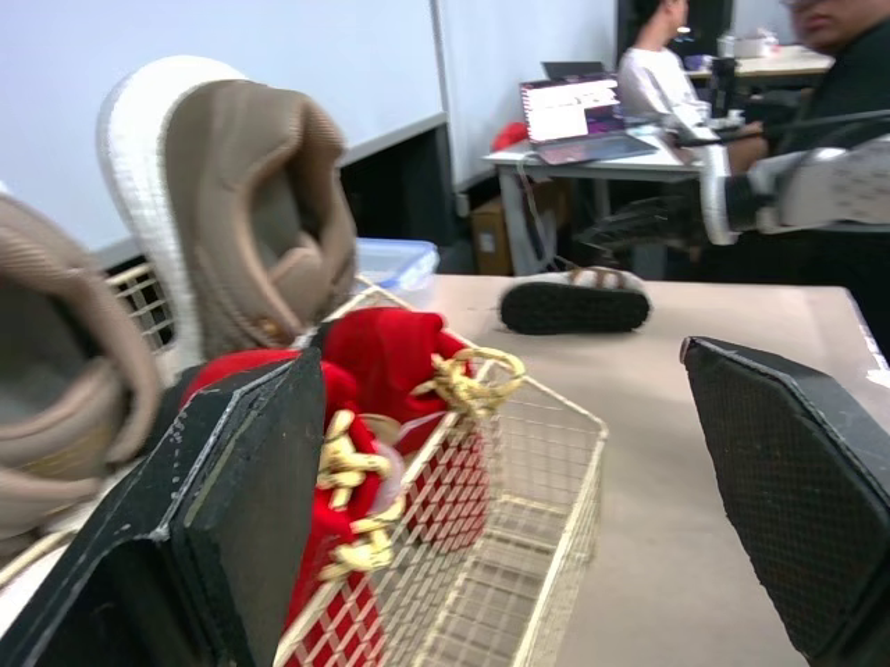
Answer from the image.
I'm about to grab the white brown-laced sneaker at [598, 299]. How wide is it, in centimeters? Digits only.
6.5
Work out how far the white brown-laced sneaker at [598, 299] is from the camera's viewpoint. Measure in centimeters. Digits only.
54.8
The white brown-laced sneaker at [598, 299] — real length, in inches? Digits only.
5.8
